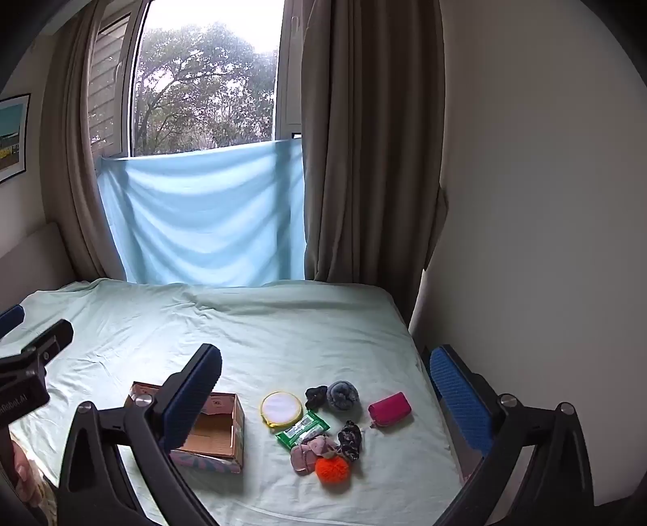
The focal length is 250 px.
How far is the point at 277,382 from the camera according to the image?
0.66 metres

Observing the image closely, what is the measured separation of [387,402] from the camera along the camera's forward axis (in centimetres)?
57.0

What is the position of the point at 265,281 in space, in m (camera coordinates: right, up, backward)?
(-0.316, -0.027, -1.319)

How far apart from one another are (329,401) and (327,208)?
655mm

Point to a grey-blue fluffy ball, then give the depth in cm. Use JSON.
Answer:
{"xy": [342, 395], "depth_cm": 56.0}

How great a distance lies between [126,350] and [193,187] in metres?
0.79

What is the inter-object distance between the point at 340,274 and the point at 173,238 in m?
0.90

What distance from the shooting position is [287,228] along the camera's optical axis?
1.18 metres

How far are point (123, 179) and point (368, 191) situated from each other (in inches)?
49.87

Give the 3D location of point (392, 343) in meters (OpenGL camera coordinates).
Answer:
(0.231, -0.227, -0.805)

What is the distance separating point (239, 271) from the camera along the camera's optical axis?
4.172 feet

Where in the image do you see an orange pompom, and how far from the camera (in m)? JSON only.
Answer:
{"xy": [332, 469], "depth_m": 0.396}

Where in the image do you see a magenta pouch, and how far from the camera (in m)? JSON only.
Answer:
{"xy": [389, 410], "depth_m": 0.552}

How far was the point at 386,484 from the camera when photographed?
398mm

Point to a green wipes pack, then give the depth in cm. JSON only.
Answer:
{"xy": [303, 432], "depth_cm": 50.5}

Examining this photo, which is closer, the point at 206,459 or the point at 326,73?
the point at 206,459

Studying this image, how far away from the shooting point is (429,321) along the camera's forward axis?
1025mm

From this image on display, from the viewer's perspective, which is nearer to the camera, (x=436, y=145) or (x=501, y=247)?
(x=501, y=247)

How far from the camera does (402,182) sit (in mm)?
915

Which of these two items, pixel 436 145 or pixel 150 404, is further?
pixel 436 145

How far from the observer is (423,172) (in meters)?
0.88

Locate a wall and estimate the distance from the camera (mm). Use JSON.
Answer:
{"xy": [525, 202], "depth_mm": 452}
